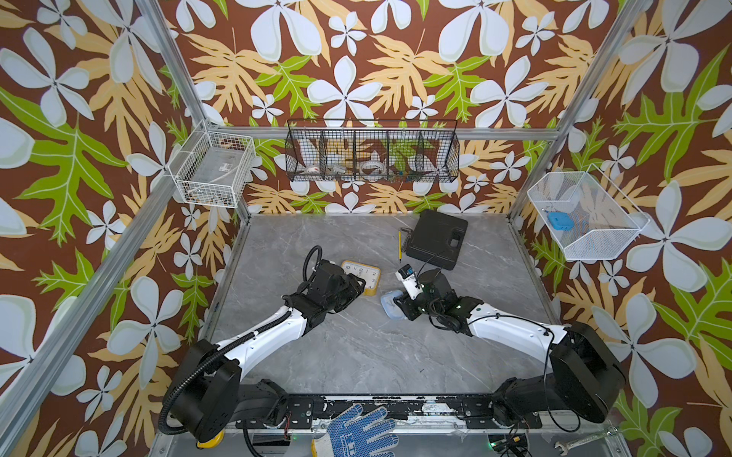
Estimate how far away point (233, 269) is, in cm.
107.0
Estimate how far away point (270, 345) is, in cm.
51.5
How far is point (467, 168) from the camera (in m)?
1.087
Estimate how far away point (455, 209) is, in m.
1.261
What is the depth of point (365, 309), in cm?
95.4
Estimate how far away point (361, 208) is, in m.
1.258
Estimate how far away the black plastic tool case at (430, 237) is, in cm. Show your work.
Real size ~ 24.9 cm
Edge pixels: (400, 228), (461, 246)
Size in pixels = sqrt((461 - 400)**2 + (246 - 228)**2) = 64 px
Focal length ~ 280 px
Distance from the camera = focal length * real size / size in pixels = 280 * 24.9 / 64 = 108.9 cm
